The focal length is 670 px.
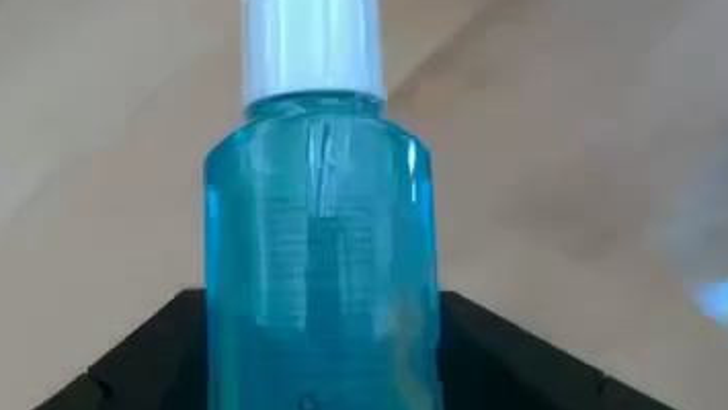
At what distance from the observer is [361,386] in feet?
0.280

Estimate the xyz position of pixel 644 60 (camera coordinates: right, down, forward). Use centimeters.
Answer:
(8.7, -4.6, 22.4)

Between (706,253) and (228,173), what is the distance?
0.558ft

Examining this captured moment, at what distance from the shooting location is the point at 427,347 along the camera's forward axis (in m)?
0.092

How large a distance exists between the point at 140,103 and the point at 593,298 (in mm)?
142

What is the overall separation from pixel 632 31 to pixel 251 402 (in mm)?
191

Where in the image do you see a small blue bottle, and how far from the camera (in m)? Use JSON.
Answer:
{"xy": [316, 263], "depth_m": 0.087}

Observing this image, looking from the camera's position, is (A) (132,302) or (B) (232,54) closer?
(A) (132,302)

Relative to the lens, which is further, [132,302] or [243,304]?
[132,302]

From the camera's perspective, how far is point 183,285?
0.178m

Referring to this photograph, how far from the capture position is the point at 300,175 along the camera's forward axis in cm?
8.9

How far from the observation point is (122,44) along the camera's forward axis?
0.624ft

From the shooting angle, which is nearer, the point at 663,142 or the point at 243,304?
the point at 243,304

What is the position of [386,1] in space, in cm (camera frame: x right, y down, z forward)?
(0.6, -6.4, 21.1)

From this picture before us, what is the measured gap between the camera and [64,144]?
179 millimetres

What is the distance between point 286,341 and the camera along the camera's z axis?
0.085 meters

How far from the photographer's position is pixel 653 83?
223 mm
